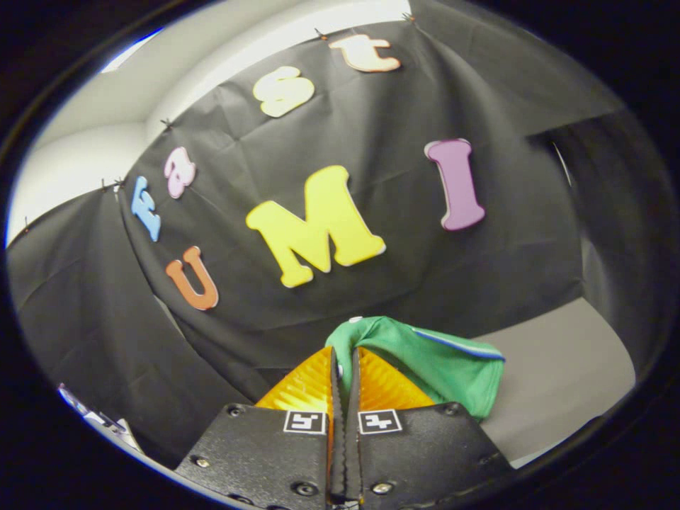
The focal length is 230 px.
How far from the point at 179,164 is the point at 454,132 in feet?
3.224

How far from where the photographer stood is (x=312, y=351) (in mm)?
841

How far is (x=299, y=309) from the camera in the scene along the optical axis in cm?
76.4

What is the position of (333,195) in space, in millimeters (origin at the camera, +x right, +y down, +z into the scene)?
(-17, -183, 598)

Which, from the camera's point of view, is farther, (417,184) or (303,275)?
(303,275)

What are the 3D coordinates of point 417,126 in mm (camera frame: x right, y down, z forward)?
(203, -395, 489)

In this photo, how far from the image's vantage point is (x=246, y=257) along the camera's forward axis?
0.735 m

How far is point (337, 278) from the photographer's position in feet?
2.264

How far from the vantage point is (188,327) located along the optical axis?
954 mm

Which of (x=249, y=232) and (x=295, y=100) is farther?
(x=249, y=232)

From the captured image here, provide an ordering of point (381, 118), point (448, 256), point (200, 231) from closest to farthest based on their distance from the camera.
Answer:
1. point (381, 118)
2. point (448, 256)
3. point (200, 231)

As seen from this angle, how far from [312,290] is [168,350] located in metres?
0.913

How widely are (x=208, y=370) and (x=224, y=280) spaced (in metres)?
0.662

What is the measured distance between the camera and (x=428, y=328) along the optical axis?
70.0cm

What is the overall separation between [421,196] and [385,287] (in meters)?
0.320

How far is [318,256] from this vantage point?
0.673 meters

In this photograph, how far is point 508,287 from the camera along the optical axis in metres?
0.587

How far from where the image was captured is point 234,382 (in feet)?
3.175

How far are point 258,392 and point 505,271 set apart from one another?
1348 mm

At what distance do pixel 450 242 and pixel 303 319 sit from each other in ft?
1.857

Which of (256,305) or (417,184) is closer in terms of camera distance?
(417,184)

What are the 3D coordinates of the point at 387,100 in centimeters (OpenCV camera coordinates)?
(12.3, -48.7, 47.2)

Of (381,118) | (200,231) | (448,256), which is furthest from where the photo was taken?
(200,231)
